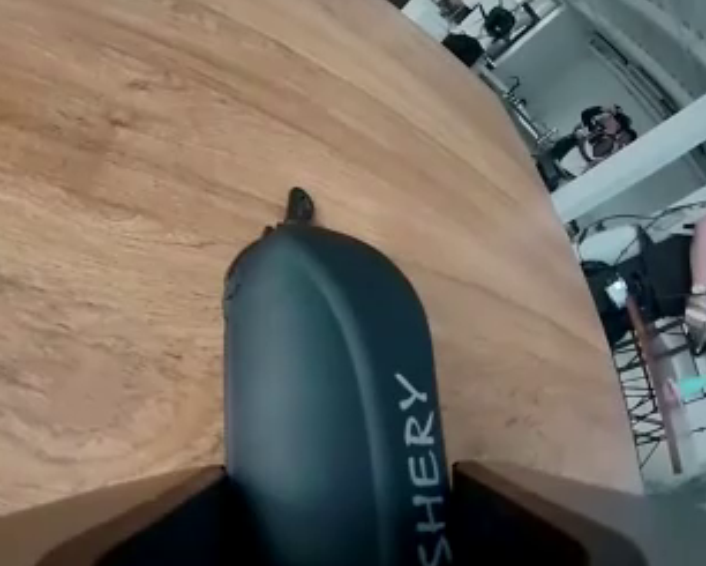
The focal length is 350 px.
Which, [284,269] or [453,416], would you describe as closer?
[284,269]

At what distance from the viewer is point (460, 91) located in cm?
52.6

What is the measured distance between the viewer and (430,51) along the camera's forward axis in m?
0.551

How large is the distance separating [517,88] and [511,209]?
18.080 ft

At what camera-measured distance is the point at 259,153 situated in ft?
0.576

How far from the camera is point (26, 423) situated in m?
0.070

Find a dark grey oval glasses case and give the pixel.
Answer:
[333,451]

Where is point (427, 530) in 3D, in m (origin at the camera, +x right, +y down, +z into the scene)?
(0.024, 0.075, 0.092)

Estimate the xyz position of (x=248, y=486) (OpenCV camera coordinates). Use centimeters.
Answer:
(-3.2, 6.3, 9.6)

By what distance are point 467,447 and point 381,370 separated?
112 millimetres

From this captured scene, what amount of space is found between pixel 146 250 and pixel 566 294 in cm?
44.3

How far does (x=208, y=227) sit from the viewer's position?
137mm

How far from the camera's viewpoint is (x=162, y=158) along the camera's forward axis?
0.450 ft

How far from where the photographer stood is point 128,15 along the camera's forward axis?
0.162 metres

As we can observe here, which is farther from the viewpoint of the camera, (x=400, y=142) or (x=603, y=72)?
(x=603, y=72)

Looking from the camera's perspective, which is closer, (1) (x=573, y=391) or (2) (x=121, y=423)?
(2) (x=121, y=423)

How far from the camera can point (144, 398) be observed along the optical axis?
3.73 inches

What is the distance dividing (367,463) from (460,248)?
205mm
